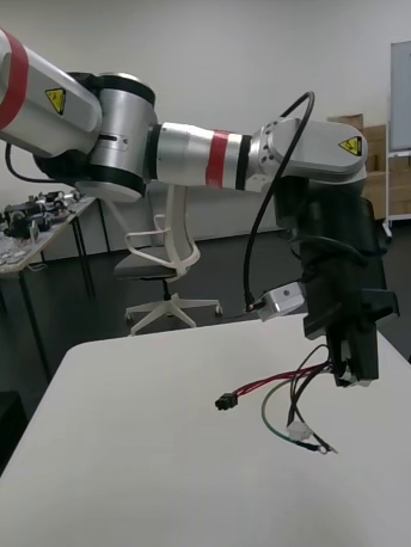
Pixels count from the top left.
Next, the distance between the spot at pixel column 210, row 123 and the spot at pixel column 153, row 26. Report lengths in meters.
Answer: ~0.970 m
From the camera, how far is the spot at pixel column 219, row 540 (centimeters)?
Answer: ~54.1 cm
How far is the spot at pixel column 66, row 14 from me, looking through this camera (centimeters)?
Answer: ~435.5 cm
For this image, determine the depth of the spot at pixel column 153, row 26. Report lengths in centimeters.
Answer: ~441.7 cm
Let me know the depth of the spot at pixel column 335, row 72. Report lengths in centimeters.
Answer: ~461.4 cm
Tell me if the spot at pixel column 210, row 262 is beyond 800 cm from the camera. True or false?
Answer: false
